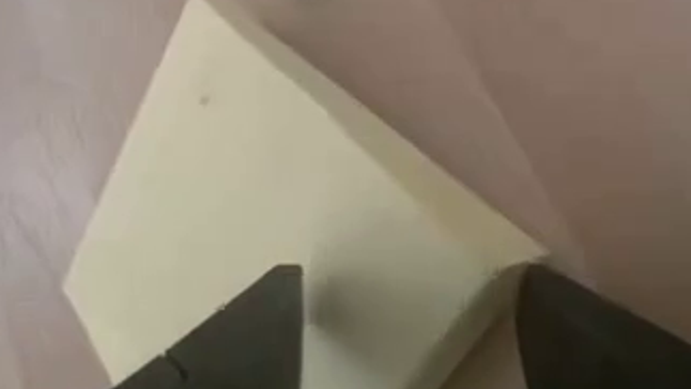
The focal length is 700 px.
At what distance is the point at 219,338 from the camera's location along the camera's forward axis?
0.077 m

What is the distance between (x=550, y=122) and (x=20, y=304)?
0.141 metres

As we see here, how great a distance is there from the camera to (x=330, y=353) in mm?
112

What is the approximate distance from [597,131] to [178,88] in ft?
0.253

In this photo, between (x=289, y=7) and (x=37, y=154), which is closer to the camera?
(x=289, y=7)

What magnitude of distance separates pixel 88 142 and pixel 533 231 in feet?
0.360

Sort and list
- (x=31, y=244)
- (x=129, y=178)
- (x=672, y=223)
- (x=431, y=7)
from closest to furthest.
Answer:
(x=672, y=223), (x=431, y=7), (x=129, y=178), (x=31, y=244)

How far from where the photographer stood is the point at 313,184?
115mm

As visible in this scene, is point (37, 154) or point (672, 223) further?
point (37, 154)

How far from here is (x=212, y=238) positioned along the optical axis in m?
0.128

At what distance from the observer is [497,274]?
9.9 centimetres

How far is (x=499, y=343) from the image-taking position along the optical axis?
0.115 m

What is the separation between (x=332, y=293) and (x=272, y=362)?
34 millimetres

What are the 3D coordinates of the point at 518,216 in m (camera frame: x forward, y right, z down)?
(0.114, 0.028, 0.004)

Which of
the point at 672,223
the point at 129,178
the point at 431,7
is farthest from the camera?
the point at 129,178

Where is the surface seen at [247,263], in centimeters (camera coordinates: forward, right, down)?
(12.3, -1.7, 1.2)

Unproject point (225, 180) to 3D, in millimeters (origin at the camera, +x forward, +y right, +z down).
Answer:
(127, -22, -3)

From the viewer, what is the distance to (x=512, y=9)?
115 mm

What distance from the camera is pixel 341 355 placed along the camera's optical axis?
0.362ft

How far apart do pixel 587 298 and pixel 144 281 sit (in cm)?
8.6

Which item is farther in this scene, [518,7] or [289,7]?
[289,7]

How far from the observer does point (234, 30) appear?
128mm

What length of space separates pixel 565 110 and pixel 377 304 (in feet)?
0.140
